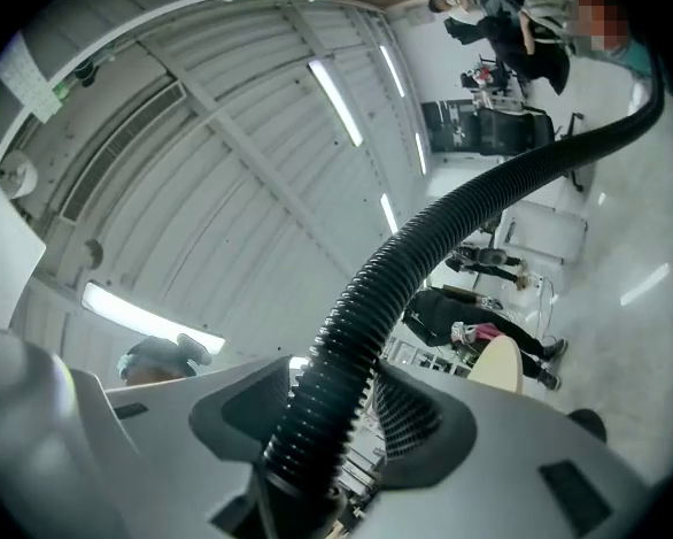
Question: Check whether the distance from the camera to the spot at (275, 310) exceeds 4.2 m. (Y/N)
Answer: N

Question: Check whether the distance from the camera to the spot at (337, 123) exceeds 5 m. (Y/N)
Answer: N

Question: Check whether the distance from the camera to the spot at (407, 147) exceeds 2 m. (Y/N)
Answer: Y

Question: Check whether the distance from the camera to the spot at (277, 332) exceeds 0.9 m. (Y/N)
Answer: Y

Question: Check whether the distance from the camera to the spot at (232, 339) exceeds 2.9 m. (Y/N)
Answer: N

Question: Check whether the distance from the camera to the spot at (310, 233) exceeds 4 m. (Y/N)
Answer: N

